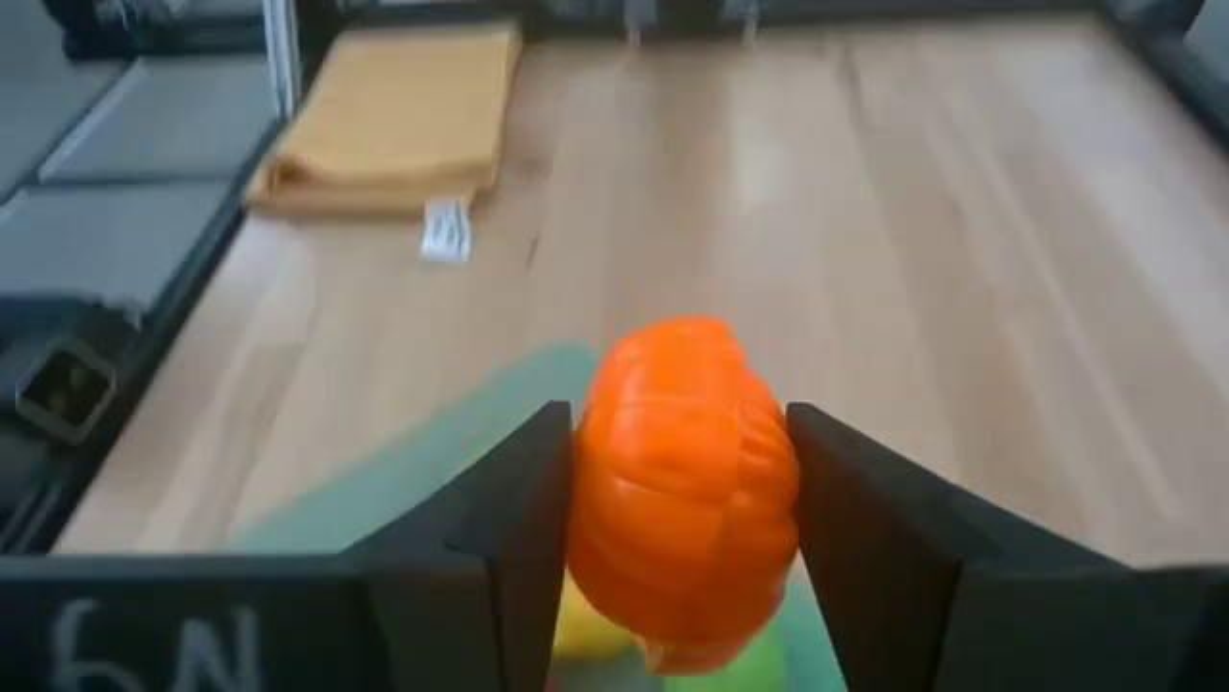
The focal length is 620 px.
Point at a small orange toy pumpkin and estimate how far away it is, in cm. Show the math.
Position in the image: (684, 535)
Opposite edges: (574, 492), (793, 499)
Span in pixels = √((793 − 574)² + (499 − 492)²) = 219 px
Physical span ≈ 3.3 cm
Distance = focal length × physical span / span in pixels = 620 × 3.3 / 219 = 9.3 cm
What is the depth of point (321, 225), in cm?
45.6
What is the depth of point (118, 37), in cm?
61.6
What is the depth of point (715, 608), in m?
0.09
